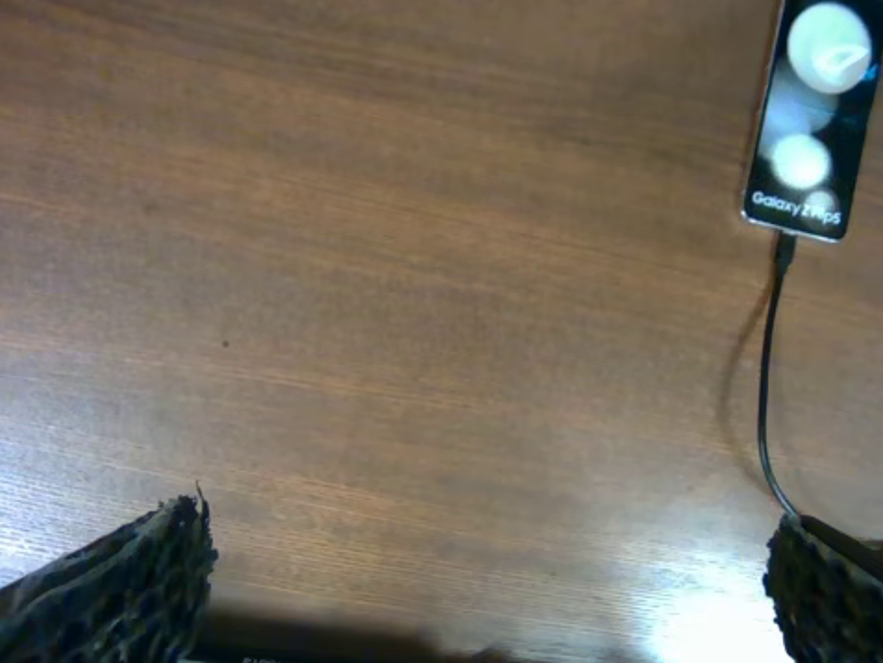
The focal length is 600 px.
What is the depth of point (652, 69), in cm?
36.6
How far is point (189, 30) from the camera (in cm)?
33.2
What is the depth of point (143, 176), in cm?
32.9
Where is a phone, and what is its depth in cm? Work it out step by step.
Pixel: (832, 30)
Opposite edges: (763, 99), (867, 121)
Size in pixels = sqrt((867 - 763)^2 + (121 - 99)^2) = 106 px
Physical size: about 7.0 cm
Depth = focal length * physical size / size in pixels = 600 * 7.0 / 106 = 39.6 cm
